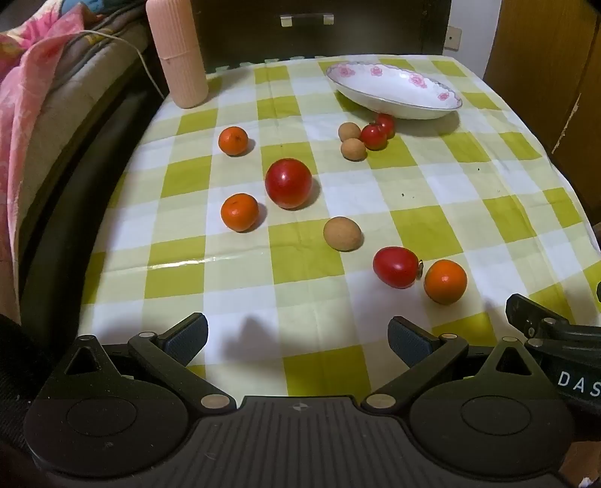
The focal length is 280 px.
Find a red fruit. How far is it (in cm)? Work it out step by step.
Position in the image: (289, 180)
Opposite edges: (288, 158), (288, 208)
Size in pixels = 208 - 158 = 50 px
Actual size ~ 4.3 cm
Depth = focal length * actual size / size in pixels = 280 * 4.3 / 50 = 24.1 cm
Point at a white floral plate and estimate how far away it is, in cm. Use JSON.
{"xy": [397, 92], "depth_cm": 34.2}
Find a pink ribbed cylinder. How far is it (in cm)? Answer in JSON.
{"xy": [178, 33], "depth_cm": 24.7}
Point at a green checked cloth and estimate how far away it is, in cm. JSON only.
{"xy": [464, 187], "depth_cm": 25.8}
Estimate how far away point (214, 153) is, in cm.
29.6
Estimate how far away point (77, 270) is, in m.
0.209
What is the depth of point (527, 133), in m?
0.301
